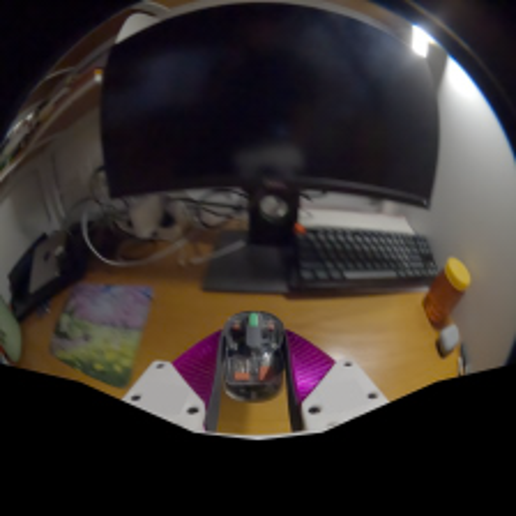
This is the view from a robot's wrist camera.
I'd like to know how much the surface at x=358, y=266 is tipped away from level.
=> ~13°
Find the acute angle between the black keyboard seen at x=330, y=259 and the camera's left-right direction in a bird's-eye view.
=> ~1°
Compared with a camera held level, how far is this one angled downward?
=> ~41°
